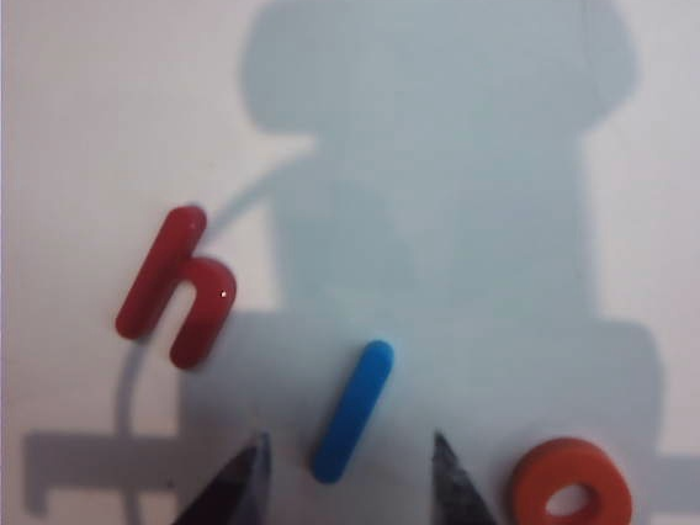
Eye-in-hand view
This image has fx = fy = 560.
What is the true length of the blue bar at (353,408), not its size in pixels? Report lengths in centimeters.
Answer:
3.4
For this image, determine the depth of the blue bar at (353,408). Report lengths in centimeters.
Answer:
12.2
